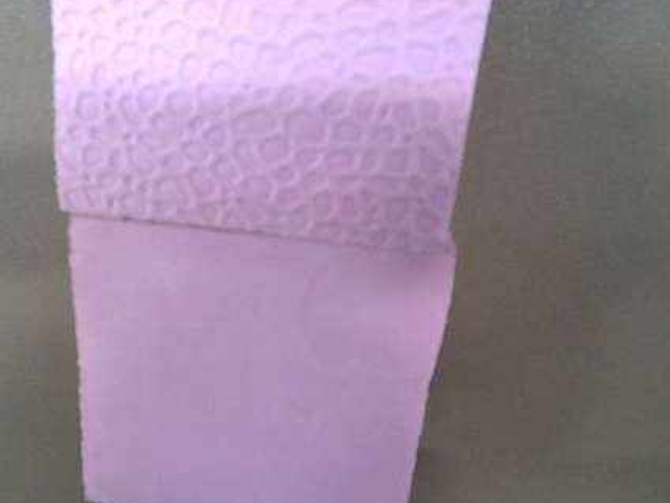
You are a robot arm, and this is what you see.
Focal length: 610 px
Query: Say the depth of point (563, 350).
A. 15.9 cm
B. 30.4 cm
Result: A. 15.9 cm
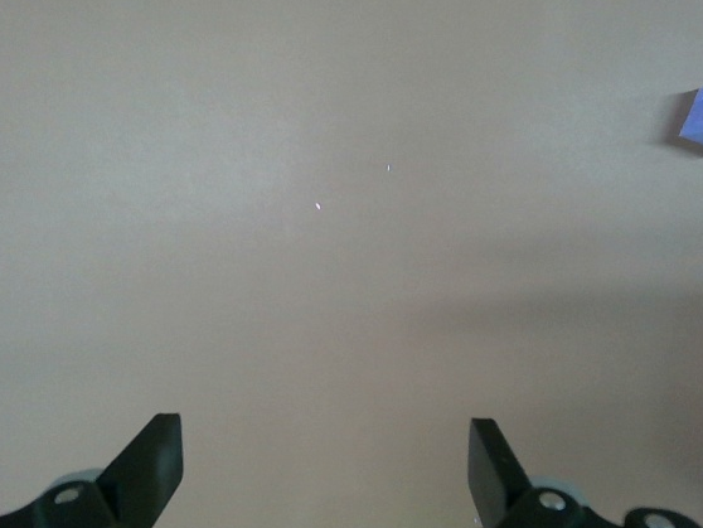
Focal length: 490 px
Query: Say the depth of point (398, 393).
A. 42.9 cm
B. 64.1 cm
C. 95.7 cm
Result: B. 64.1 cm
